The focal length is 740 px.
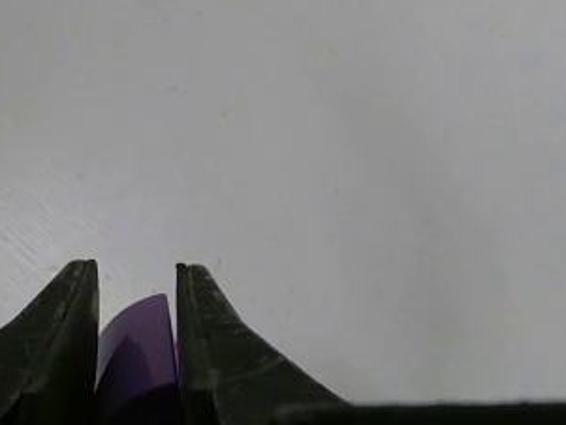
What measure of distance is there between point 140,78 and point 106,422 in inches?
10.07

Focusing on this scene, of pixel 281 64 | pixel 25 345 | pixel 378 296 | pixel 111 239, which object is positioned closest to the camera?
pixel 25 345

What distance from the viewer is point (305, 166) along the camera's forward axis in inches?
16.67

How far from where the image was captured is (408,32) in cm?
48.2

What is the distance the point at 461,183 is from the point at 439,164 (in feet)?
0.081

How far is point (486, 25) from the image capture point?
53.2 cm

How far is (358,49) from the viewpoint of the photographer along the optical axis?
17.83 inches

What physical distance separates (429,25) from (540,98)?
0.410 feet

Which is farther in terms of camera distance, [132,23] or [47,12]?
[132,23]

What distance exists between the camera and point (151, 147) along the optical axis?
14.16 inches

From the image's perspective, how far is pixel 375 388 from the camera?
1.495ft

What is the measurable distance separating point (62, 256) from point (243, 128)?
0.123m

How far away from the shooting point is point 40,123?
0.323 metres

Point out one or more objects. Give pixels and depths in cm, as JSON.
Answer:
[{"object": "purple lego", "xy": [141, 365], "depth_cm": 13.3}]

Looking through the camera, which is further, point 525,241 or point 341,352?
point 525,241

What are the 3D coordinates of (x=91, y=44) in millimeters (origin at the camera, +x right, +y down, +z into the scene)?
(-91, -80, 340)

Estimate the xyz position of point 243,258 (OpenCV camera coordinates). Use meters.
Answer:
(-0.022, 0.024, 0.395)

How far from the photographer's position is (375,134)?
1.508 feet
